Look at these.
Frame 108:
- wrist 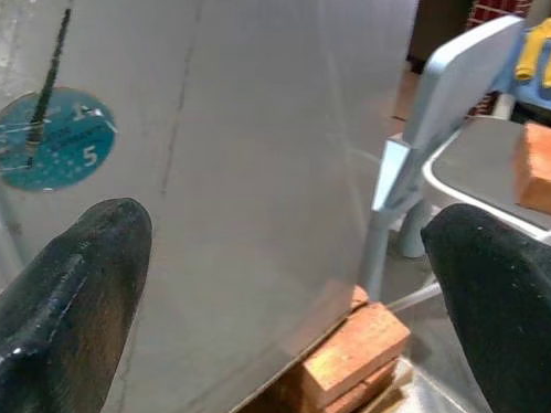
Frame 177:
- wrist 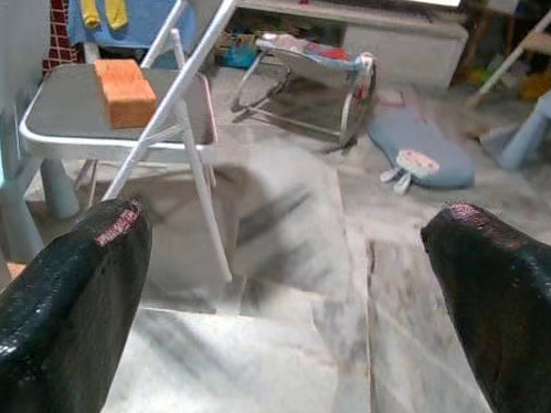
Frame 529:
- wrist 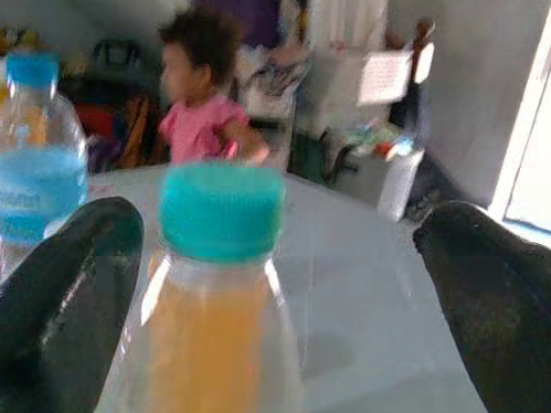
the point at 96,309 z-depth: 72 mm
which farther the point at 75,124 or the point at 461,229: the point at 75,124
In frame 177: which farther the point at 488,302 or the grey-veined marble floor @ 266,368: the grey-veined marble floor @ 266,368
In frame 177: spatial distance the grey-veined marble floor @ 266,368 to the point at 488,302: 921 mm
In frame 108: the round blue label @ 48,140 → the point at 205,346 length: 319 mm
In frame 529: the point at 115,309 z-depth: 83 mm
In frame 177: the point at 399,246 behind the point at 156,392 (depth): 443 mm
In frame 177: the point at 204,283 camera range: 1089 mm
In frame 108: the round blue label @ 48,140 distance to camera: 253 mm
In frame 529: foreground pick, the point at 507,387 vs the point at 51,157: the point at 507,387
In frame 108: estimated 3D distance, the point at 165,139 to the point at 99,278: 255 mm
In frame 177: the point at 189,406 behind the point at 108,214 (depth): 771 mm
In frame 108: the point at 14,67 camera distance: 222 mm
